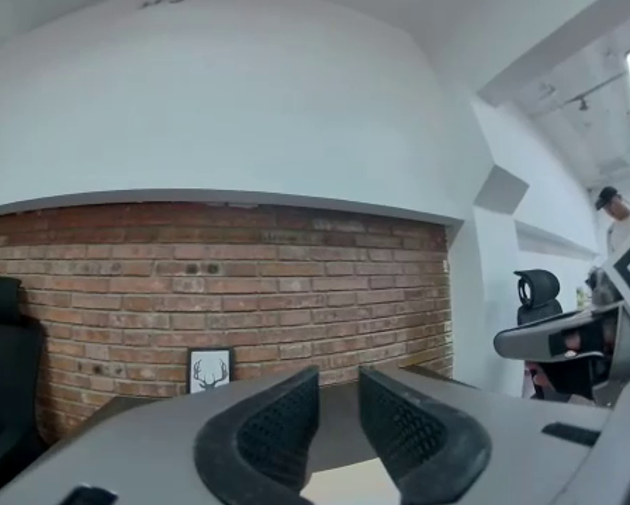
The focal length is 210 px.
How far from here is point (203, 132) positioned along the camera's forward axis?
0.62 m

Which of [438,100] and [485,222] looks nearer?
[485,222]

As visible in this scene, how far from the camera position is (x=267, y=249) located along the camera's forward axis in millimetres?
742

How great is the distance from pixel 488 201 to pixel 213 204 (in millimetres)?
1189

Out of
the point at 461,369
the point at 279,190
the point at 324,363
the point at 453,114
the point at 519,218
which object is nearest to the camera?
the point at 279,190

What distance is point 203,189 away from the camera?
595mm

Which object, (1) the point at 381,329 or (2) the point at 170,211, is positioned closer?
(2) the point at 170,211

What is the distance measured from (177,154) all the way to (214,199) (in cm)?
18.7

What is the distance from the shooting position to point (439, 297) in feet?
2.93

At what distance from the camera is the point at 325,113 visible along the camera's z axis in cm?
74.6

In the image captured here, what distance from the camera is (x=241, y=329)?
666 millimetres

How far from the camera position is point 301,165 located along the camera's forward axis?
68.0 centimetres

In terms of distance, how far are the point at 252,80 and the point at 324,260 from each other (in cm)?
76.4

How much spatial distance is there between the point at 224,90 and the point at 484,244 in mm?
1240

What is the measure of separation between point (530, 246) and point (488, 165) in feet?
3.88

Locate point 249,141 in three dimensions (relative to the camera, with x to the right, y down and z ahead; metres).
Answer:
(-0.218, -0.366, 0.651)

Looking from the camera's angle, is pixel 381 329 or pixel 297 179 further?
pixel 381 329

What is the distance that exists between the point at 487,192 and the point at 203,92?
1242 mm

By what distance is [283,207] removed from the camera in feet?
2.57

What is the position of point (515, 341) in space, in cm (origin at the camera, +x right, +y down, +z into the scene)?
(17.7, 7.7, 13.1)

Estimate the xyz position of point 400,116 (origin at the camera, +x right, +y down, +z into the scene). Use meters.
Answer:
(0.383, -0.647, 0.855)

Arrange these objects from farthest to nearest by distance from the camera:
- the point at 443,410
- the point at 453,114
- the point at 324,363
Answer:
the point at 453,114 → the point at 324,363 → the point at 443,410

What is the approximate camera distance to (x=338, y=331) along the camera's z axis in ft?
2.45
